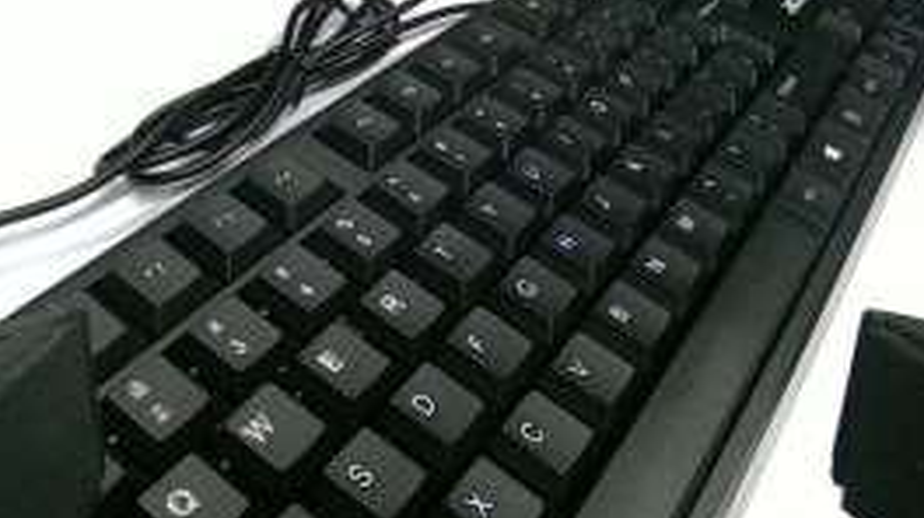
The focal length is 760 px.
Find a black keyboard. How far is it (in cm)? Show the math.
Pixel: (446, 334)
Opposite edges: (192, 196), (746, 457)
Size in pixels = √((746 − 192)² + (457 − 196)²) = 612 px
True size ≈ 13.0 cm
Distance = focal length × true size ÷ size in pixels = 760 × 13.0 ÷ 612 = 16.1 cm
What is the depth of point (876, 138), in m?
0.235
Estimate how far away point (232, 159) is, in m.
0.208
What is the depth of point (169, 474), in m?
0.127
